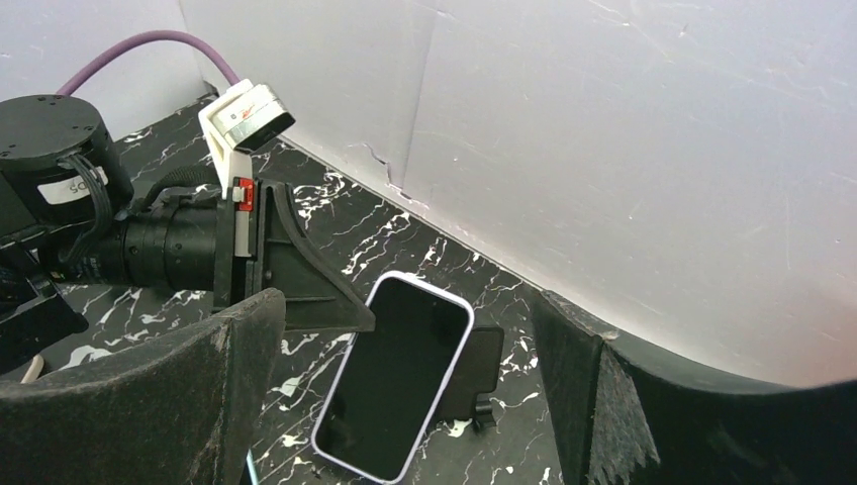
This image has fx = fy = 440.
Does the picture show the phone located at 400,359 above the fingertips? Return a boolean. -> False
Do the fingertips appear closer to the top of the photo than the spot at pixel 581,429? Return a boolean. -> True
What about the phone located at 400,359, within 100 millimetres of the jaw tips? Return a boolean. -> False
